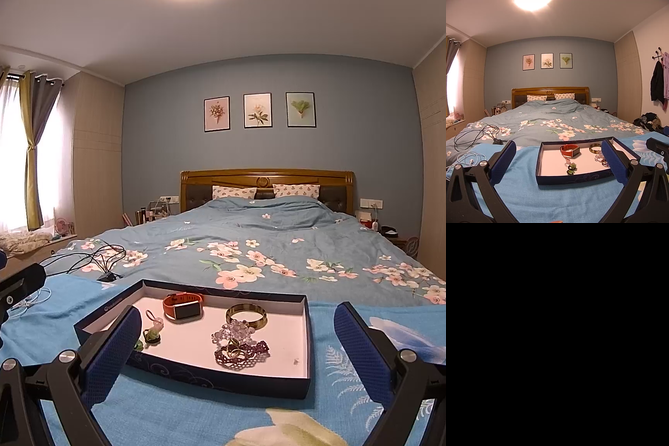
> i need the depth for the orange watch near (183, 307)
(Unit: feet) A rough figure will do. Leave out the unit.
1
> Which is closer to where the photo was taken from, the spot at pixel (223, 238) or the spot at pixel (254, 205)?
spot at pixel (223, 238)
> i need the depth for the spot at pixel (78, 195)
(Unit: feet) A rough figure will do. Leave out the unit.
7
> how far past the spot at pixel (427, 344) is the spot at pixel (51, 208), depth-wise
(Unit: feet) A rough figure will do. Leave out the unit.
7
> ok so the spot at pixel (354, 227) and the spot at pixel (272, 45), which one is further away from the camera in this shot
spot at pixel (272, 45)
